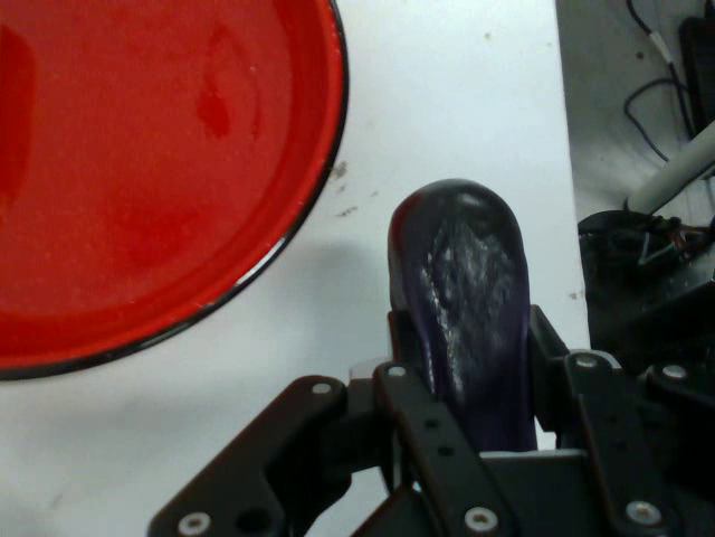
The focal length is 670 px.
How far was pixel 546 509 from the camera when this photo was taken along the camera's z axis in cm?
10.6

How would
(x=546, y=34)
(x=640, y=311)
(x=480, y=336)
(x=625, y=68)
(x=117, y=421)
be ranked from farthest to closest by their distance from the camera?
1. (x=625, y=68)
2. (x=640, y=311)
3. (x=546, y=34)
4. (x=117, y=421)
5. (x=480, y=336)

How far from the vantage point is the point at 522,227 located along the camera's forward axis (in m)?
0.301

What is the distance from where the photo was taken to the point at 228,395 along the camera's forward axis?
0.878 feet

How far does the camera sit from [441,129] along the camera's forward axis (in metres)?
0.315

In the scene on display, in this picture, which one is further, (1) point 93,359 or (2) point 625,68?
(2) point 625,68

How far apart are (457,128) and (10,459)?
231 mm

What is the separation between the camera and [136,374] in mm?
268

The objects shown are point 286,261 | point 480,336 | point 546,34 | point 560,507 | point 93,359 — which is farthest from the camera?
point 546,34

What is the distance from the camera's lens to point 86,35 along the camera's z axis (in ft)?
1.031

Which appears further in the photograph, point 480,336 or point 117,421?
point 117,421

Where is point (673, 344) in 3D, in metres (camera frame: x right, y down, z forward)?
(0.316, 0.077, 0.686)

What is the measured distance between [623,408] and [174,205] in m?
0.213

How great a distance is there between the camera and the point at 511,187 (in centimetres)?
30.7

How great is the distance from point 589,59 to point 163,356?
93.1cm

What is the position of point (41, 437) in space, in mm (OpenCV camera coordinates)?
(-119, 64, 257)

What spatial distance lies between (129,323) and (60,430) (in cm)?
5.1

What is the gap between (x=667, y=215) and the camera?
0.953 metres

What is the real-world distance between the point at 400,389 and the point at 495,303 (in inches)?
2.01

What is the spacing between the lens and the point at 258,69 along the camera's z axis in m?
0.311

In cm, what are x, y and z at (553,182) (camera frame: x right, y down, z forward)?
(8.9, -3.9, 30.9)

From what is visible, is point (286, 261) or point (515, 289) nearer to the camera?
point (515, 289)

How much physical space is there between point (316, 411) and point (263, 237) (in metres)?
0.127
